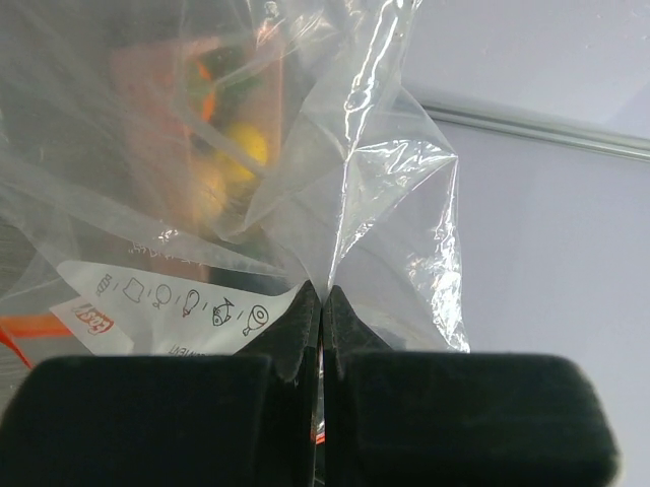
How much more depth does point (574, 274) have than point (81, 71)? Give it in metres. Leave out the unit.

0.45

In three-dimensional space, how far apart are point (491, 344) and point (483, 224)? Give it in metres. Leave out the unit.

0.24

What's the length of the vector from point (584, 245) to point (549, 254)? Give it in metres. Leave out the unit.

0.07

